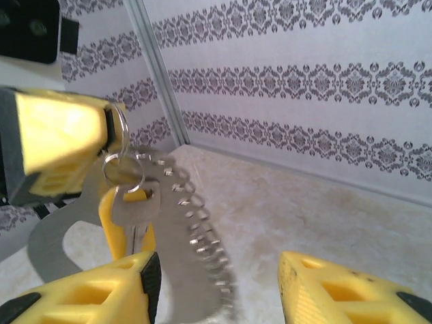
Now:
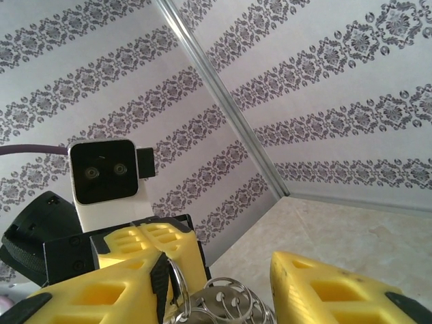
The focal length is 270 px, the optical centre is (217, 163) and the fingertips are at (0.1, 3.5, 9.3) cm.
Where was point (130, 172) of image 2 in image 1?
[50, 37]
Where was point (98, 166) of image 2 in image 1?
[9, 13]
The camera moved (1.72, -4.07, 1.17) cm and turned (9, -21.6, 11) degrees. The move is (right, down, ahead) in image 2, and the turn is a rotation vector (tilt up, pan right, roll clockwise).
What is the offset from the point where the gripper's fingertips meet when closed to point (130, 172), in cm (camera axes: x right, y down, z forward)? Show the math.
In image 1: (50, 37)
Lens distortion: small
With the camera's turn undone = (50, 37) rotated by (-9, 21.6, -11) degrees = (160, 118)
Shift in y = 118 - 172 = -54 px
Pixels from centre = 118 - 163 = -45 px
Depth = (focal length * move down - pixels from centre * move ahead) / shift = (270 * (-4.07) - (-45) * 1.17) / (-54) = (-1098.9 - (-52.65)) / (-54) = -1046.25 / (-54) = 19.4 cm
Right of the camera = (x - centre x) * depth / focal length = (130 - 217) * 19.4 / 270 = -6.3 cm
Down from the camera = (y - centre y) * depth / focal length = (172 - 163) * 19.4 / 270 = 0.6 cm
From the fingertips = (right, down, depth) - fingertips = (-6.3, 0.6, 19.4) - (0.1, 3.5, 9.3) = (-6.4, -2.9, 10.1) cm
If I closed now, would that point be between the fingertips? no
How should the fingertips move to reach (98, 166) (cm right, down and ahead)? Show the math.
In image 1: (9, 13)
Lens distortion: small
With the camera's turn undone = (9, 13) rotated by (-9, 21.6, -11) degrees = (131, 109)
Shift in y = 109 - 166 = -57 px
Pixels from centre = 109 - 163 = -54 px
Depth = (focal length * move down - pixels from centre * move ahead) / shift = (270 * (-4.07) - (-54) * 1.17) / (-57) = (-1098.9 - (-63.18)) / (-57) = -1035.72 / (-57) = 18.2 cm
Right of the camera = (x - centre x) * depth / focal length = (98 - 217) * 18.2 / 270 = -8.0 cm
Down from the camera = (y - centre y) * depth / focal length = (166 - 163) * 18.2 / 270 = 0.2 cm
From the fingertips = (right, down, depth) - fingertips = (-8.0, 0.2, 18.2) - (0.1, 3.5, 9.3) = (-8.1, -3.3, 8.9) cm
If I closed now, would that point be between the fingertips? no
